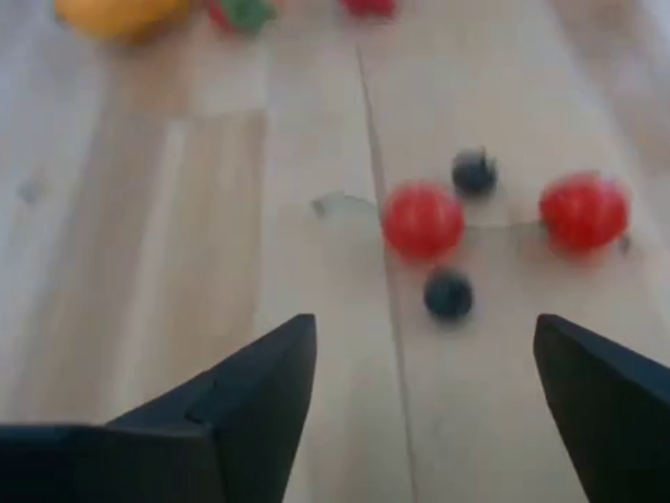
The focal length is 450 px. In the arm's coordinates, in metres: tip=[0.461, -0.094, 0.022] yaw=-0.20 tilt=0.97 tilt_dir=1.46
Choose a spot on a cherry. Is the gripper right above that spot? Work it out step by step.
Cherry: at (422, 210)
Spot straight below the gripper: (441, 378)
Offset right in the picture: about -0.001 m
Offset up in the picture: about 0.045 m
Picture right, in the arm's axes = (cos(yaw), sin(yaw)) = (cos(-0.20), sin(-0.20)) = (0.980, -0.199)
Picture up, in the arm's axes = (-sin(yaw), cos(yaw)) = (0.199, 0.980)
Move = offset right * picture right + offset up * picture up = -0.001 * (0.980, -0.199) + 0.045 * (0.199, 0.980) = (0.008, 0.044) m
New position = tip + move = (0.461, -0.094) + (0.008, 0.044) = (0.469, -0.050) m
Distance to move = sqrt(0.008^2 + 0.044^2) = 0.045 m
Lined up (within 0.02 m)? 0.045 >= 0.02, so no
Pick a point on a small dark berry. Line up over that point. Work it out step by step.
Small dark berry: at (450, 291)
Spot straight below the gripper: (441, 378)
Offset right in the picture: about 0.005 m
Offset up in the picture: about 0.026 m
Picture right, in the arm's axes = (cos(yaw), sin(yaw)) = (cos(-0.20), sin(-0.20)) = (0.980, -0.199)
Picture up, in the arm's axes = (-sin(yaw), cos(yaw)) = (0.199, 0.980)
Move = offset right * picture right + offset up * picture up = 0.005 * (0.980, -0.199) + 0.026 * (0.199, 0.980) = (0.010, 0.024) m
New position = tip + move = (0.461, -0.094) + (0.010, 0.024) = (0.471, -0.070) m
Distance to move = sqrt(0.010^2 + 0.024^2) = 0.026 m
Already lined up (within 0.02 m)? 0.026 >= 0.02, so no
